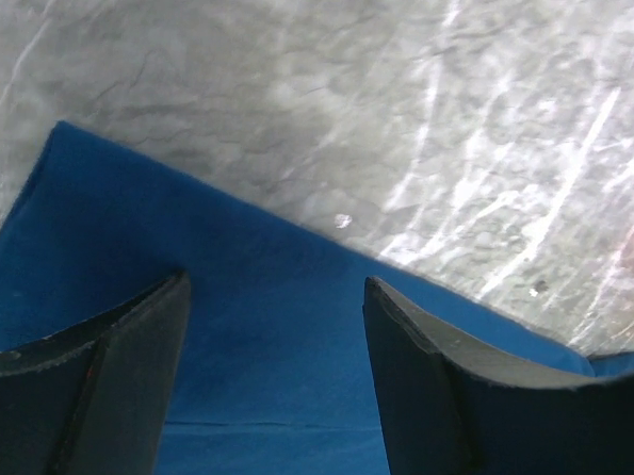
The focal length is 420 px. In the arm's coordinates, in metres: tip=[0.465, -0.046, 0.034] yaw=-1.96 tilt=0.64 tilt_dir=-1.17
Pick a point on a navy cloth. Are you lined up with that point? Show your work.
Navy cloth: pixel (273, 408)
Spot straight below the gripper: (257, 265)
Gap right in the picture ≈ 0.007 m
Gap up in the picture ≈ -0.083 m
Picture right, in the arm's axes = (cos(yaw), sin(yaw)) = (cos(-1.96), sin(-1.96)) = (-0.379, -0.925)
Picture up, in the arm's axes = (-sin(yaw), cos(yaw)) = (0.925, -0.379)
Move = gap right × picture right + gap up × picture up = 0.007 × (-0.379, -0.925) + (-0.083) × (0.925, -0.379) = (-0.079, 0.025) m
Goal = tip + move = (0.465, -0.046) + (-0.079, 0.025) = (0.386, -0.021) m
Distance to move = √((-0.079)² + 0.025²) = 0.083 m
Lined up (within 0.02 m)? 0.083 ≥ 0.02, so no
